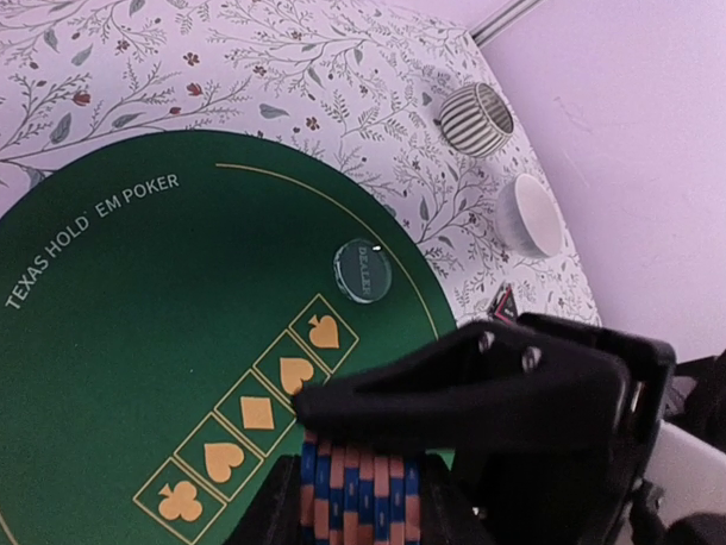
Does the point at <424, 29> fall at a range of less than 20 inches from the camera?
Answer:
no
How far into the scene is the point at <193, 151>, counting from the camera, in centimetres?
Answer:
31.2 centimetres
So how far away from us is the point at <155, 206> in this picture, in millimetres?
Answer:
282 millimetres
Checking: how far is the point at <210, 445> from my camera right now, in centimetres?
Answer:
26.0 centimetres
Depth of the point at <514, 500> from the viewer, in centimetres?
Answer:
11.3 centimetres
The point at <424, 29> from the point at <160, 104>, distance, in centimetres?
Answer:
49.3 centimetres
